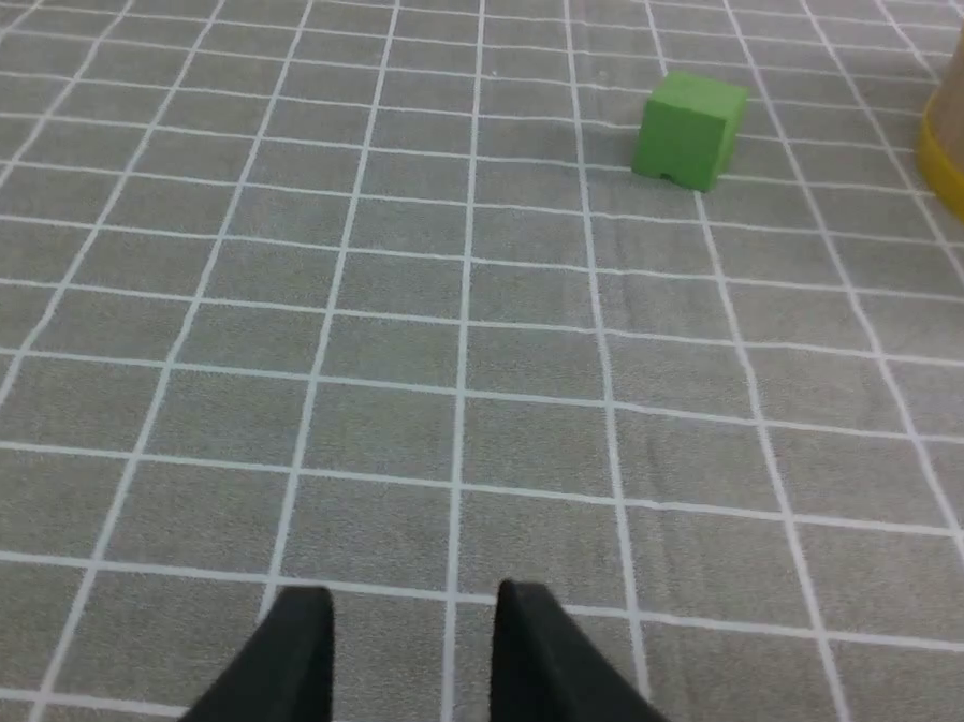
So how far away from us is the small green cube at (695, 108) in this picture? 406 millimeters.
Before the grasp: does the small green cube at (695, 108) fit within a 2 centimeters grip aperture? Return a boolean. False
